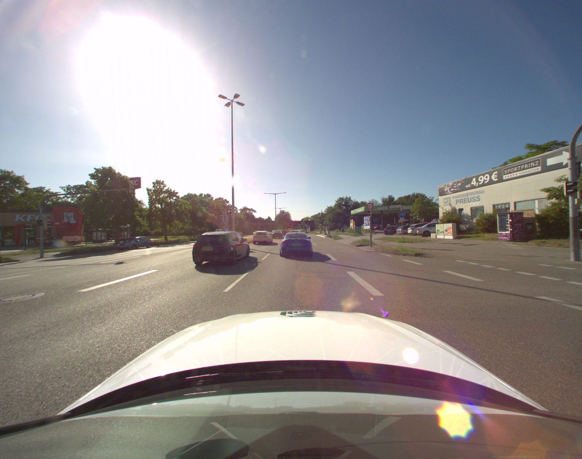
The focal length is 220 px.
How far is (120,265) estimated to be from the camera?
10.7 metres

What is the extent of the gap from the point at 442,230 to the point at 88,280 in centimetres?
2518

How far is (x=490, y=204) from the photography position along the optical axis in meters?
21.7

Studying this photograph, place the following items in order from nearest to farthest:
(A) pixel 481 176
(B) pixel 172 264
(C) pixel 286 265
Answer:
(C) pixel 286 265, (B) pixel 172 264, (A) pixel 481 176

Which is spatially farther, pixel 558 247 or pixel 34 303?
pixel 558 247

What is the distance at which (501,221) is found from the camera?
52.0ft

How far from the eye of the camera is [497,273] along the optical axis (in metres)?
7.20

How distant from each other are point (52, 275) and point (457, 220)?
1131 inches

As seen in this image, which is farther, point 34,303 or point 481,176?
point 481,176

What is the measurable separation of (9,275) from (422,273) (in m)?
16.1

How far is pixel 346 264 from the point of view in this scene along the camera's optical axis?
965cm

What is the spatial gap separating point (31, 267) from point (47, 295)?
1046 cm

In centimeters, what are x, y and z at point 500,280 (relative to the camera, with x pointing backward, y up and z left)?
(-611, -146, -575)

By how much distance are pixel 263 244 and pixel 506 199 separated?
2379cm

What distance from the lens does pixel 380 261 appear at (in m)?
10.4

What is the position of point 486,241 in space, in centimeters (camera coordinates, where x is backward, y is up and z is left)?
(-1646, -96, -1449)

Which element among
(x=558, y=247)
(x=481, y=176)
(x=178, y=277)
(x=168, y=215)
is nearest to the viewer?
(x=178, y=277)

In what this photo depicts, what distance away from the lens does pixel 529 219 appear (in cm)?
1491

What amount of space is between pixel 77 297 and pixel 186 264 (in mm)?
4871

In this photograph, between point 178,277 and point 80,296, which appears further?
point 178,277

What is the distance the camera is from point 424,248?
1486 centimetres

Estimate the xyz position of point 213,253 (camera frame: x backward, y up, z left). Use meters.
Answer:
(-8.55, -0.96, 3.19)

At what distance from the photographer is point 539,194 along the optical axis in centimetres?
1735
